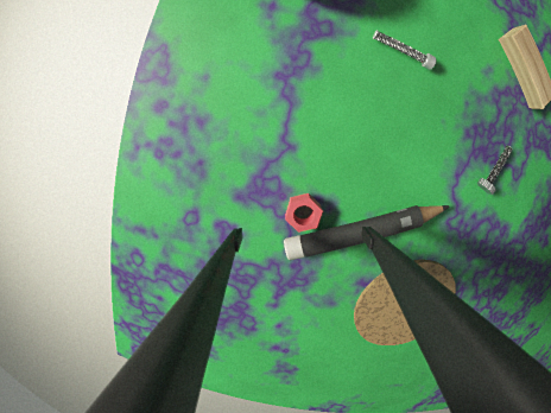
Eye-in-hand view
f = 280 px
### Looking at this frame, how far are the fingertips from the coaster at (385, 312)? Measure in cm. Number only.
11.3

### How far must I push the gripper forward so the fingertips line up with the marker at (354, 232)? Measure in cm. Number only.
2.1

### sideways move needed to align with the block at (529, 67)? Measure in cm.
right by 15.7

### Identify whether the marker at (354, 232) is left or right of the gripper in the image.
right

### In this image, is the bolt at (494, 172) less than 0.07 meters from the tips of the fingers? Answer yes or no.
no

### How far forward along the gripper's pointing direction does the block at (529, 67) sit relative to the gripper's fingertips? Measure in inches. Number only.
0.4

